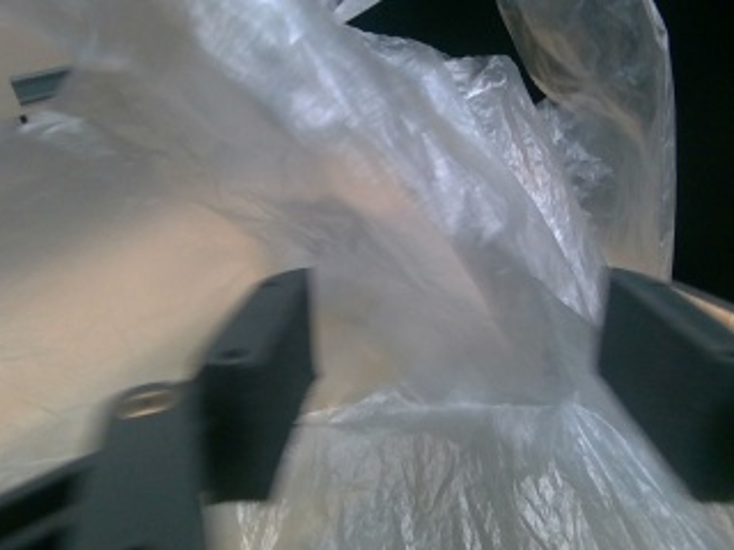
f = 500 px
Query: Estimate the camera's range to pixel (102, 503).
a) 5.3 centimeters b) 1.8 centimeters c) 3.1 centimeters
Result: a
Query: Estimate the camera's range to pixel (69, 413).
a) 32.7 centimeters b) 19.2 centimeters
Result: a
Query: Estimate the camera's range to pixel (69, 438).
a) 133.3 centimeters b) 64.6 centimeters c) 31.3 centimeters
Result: c
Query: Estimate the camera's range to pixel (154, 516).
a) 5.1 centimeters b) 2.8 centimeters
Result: a
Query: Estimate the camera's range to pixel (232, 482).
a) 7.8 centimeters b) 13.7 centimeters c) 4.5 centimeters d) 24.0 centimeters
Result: a
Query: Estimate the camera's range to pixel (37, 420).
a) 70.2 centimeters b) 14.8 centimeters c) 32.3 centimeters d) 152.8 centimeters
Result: c
